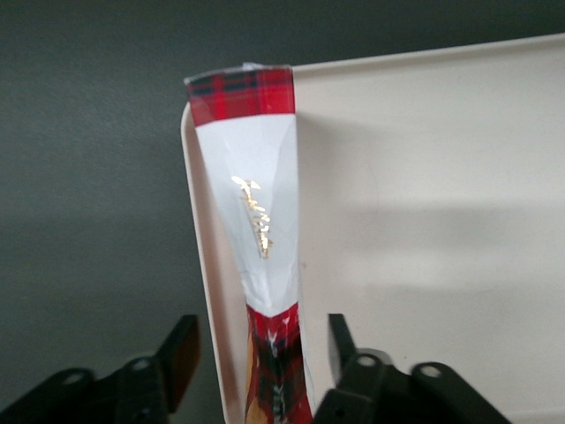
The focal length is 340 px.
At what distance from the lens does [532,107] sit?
22.4cm

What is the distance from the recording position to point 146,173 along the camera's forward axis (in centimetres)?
23.5

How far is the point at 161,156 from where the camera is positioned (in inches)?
9.20

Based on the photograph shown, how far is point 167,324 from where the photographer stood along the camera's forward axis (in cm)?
25.0

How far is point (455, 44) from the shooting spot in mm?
221

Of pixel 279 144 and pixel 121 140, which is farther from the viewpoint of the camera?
pixel 121 140

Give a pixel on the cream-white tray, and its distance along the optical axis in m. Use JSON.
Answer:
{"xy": [424, 229], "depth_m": 0.235}

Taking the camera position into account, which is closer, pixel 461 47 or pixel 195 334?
pixel 195 334

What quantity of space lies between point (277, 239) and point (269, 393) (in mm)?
60

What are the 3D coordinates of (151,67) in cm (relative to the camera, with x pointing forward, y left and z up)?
(22.6, 8.9, 9.9)

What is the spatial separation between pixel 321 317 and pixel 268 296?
0.442ft

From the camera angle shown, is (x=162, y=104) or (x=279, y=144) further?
(x=162, y=104)

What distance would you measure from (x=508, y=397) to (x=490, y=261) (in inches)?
4.05

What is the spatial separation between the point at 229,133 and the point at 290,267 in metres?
0.051

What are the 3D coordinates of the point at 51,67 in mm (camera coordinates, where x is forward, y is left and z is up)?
(227, 155, 99)

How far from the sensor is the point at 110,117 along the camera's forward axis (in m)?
0.230

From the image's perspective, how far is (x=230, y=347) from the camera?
0.822 ft

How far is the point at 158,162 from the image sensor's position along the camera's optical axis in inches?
9.22

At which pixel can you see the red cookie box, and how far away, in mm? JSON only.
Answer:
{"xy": [252, 203], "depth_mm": 117}
